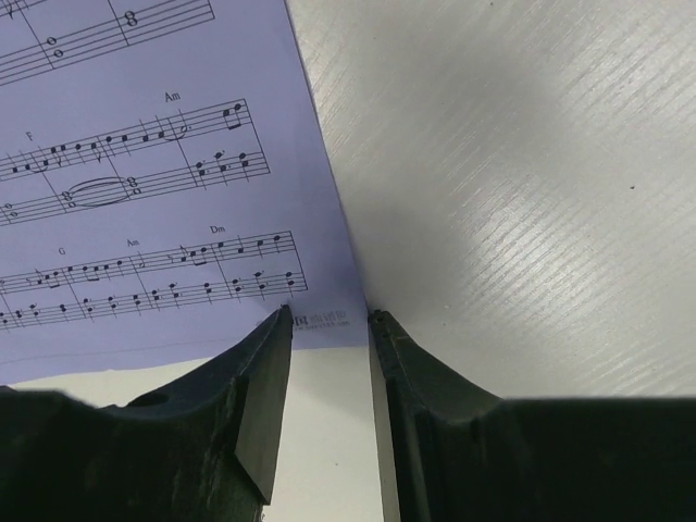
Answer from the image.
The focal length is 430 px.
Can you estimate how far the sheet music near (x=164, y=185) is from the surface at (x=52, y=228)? 5.4 cm
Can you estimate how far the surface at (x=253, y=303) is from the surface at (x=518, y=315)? 9.3 cm
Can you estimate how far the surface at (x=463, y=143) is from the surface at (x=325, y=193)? 4.2 cm
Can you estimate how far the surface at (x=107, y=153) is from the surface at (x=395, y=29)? 9.5 cm
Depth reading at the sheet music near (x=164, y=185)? 13.5 cm
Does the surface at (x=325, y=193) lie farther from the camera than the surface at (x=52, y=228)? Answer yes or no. no
